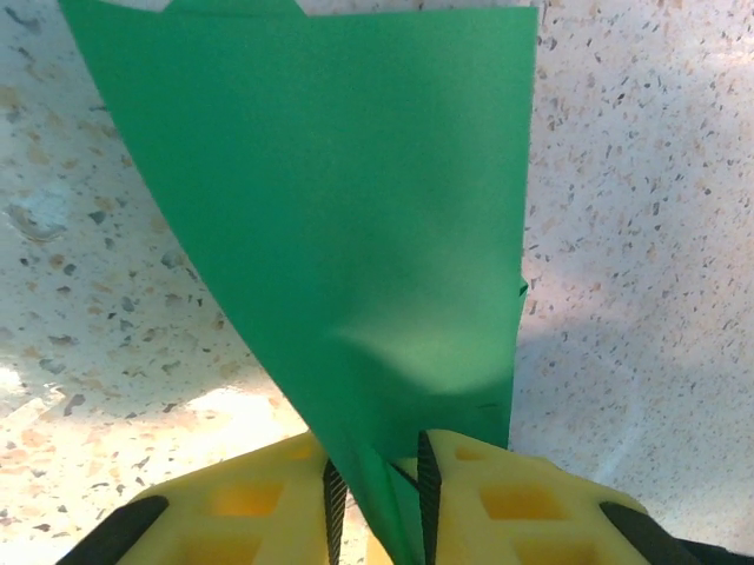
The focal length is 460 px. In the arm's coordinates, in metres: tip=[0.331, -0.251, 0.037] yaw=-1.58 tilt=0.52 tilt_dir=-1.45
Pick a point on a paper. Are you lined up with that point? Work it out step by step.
Paper: pixel (354, 212)
Going straight down, the gripper lands at: (337, 391)
Offset right in the image ≈ 0.007 m
Offset up in the image ≈ 0.043 m
Image right, in the arm's axes = (cos(yaw), sin(yaw)) = (cos(-1.58), sin(-1.58)) = (-0.009, -1.000)
Image up, in the arm's axes = (-sin(yaw), cos(yaw)) = (1.000, -0.009)
Move = offset right * image right + offset up * image up = 0.007 * (-0.009, -1.000) + 0.043 * (1.000, -0.009) = (0.043, -0.007) m
Goal = tip + move = (0.331, -0.251) + (0.043, -0.007) = (0.374, -0.258) m
Length of the move = sqrt(0.043^2 + (-0.007)^2) = 0.044 m
Lined up (within 0.02 m)? 0.044 >= 0.02, so no
